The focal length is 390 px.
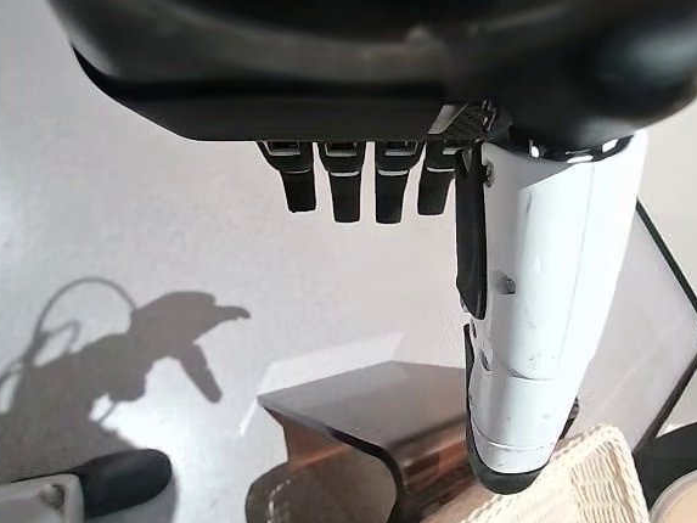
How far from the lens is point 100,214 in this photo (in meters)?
0.63

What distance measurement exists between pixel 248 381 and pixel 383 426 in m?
0.34

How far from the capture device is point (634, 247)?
169.2cm

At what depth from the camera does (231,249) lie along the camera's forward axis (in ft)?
2.35

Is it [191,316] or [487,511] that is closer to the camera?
[487,511]

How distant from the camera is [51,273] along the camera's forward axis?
572 millimetres

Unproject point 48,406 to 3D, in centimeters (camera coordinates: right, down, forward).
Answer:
(-37.8, 18.3, 52.5)

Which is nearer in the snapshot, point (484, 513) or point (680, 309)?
point (484, 513)

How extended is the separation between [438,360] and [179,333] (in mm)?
534

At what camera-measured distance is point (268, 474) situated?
62.8 cm

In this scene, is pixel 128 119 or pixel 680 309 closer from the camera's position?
pixel 128 119

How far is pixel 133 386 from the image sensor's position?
57.7 centimetres

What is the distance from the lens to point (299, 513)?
0.63 meters

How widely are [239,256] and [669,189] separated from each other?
1.96 meters

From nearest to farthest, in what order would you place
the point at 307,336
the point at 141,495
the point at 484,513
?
the point at 484,513 < the point at 141,495 < the point at 307,336

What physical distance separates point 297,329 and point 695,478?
24.18 inches

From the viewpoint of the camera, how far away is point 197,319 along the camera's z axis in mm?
649

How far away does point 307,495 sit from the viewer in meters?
0.65

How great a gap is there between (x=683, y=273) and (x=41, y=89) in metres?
2.45

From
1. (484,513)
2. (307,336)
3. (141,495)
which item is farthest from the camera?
(307,336)

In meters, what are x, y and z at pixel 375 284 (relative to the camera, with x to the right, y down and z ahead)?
(0.059, 0.049, 0.855)

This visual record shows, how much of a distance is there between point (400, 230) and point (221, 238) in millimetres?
424

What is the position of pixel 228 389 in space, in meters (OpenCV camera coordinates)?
(-0.188, 0.201, 0.638)
